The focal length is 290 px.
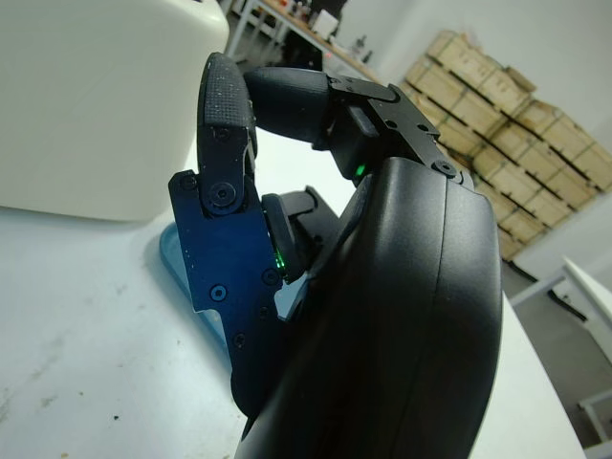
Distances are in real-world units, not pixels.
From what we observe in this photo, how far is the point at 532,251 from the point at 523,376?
3.09 meters

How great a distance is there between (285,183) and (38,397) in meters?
0.34

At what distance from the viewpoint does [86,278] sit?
18.7 centimetres

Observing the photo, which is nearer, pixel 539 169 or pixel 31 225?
pixel 31 225

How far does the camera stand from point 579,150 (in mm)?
2257

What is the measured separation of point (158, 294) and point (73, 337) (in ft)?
0.17

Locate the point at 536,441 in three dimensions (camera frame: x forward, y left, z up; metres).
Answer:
(0.318, -0.274, -0.247)

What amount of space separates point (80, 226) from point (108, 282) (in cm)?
5.0

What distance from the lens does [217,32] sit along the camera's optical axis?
0.532 feet

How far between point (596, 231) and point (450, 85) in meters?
1.84

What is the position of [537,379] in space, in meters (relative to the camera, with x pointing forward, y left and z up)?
(0.411, -0.349, -0.223)

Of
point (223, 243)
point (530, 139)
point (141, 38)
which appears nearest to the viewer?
point (223, 243)

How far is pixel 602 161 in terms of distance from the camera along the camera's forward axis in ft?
7.31

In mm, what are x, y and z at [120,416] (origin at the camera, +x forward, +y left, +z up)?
(152, 95, -102)

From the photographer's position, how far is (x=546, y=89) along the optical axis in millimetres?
2442

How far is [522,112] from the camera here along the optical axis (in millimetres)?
2435

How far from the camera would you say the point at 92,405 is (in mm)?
148

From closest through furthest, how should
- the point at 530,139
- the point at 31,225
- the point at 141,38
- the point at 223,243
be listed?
the point at 223,243, the point at 141,38, the point at 31,225, the point at 530,139

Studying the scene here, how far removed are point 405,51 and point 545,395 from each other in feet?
9.69

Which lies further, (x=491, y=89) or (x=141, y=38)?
(x=491, y=89)

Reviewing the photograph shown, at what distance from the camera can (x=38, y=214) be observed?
197 millimetres

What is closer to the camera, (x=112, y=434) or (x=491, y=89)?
(x=112, y=434)

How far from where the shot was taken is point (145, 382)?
0.550 ft
